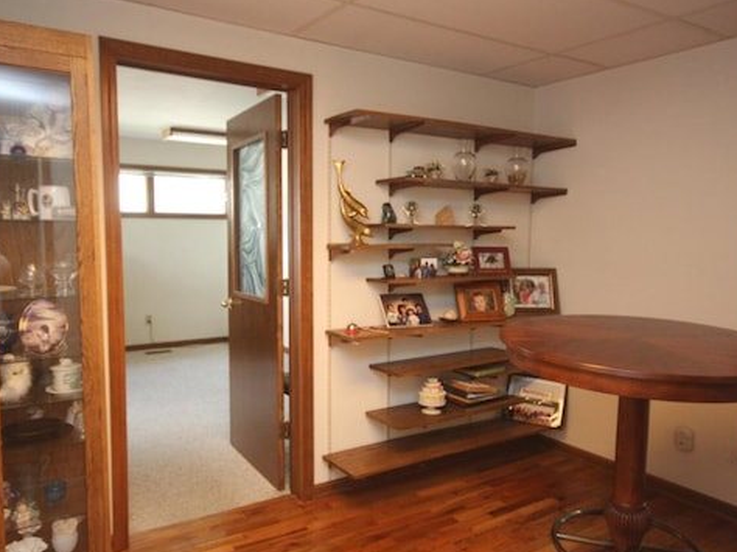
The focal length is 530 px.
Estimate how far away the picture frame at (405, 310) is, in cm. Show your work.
Edge pixels: (382, 310), (428, 309)
Real size ≈ 26.2 cm
Size in the image = √((428 − 382)² + (310 − 309)²) = 46 px
Depth = focal length × real size / size in the image = 530 × 26.2 / 46 = 301.9 cm
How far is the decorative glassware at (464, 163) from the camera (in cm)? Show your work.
Edge pixels: (464, 141), (464, 180)
Real size ≈ 23.4 cm
Size in the image = 180 − 141 = 39 px
Depth = focal length × real size / size in the image = 530 × 23.4 / 39 = 318.0 cm
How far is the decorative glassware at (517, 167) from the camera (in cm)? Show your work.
Edge pixels: (517, 149), (517, 185)
Real size ≈ 23.0 cm
Size in the image = 185 − 149 = 36 px
Depth = focal length × real size / size in the image = 530 × 23.0 / 36 = 338.6 cm
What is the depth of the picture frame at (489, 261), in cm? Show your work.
Edge pixels: (472, 259), (510, 259)
Real size ≈ 23.9 cm
Size in the image = 510 − 472 = 38 px
Depth = focal length × real size / size in the image = 530 × 23.9 / 38 = 333.3 cm
